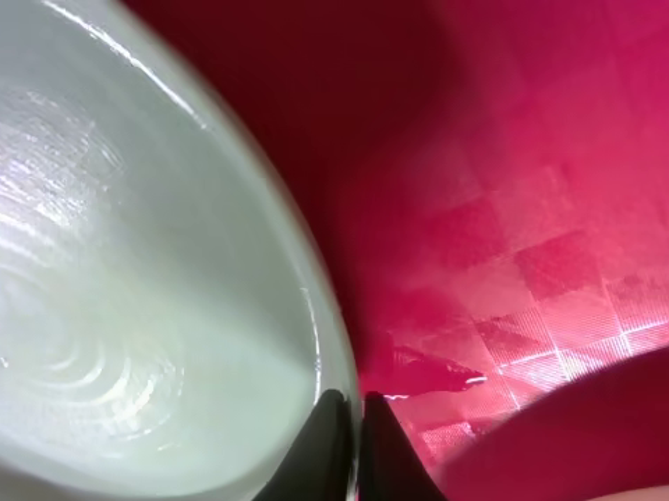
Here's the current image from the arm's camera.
Which of the spot at (289, 92) and the spot at (155, 345) is at the greater distance from the camera? Return JSON.
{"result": "spot at (155, 345)"}

I want to know how far the spot at (7, 405) is from the camera. Use m. Return JSON.
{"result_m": 0.130}

Checking: how far is the spot at (523, 267) from my camera right now (m)? Return JSON.
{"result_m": 0.086}

Quick one: depth of the spot at (586, 432) (m)? Return JSON.
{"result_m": 0.100}

Which object, the spot at (579, 123) or the spot at (655, 471), has more distance to the camera? Return JSON.
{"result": "spot at (655, 471)"}

I'm wondering how far the spot at (7, 405) is from the spot at (523, 267). Use m. Return JSON.
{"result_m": 0.142}

Estimate the real-world distance between the spot at (586, 432) and the spot at (655, 471). Use m. Return JSON.
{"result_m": 0.019}

If I drew a straight line from the spot at (579, 123) to the spot at (155, 345), how long would it be (m)? Return JSON.
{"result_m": 0.099}

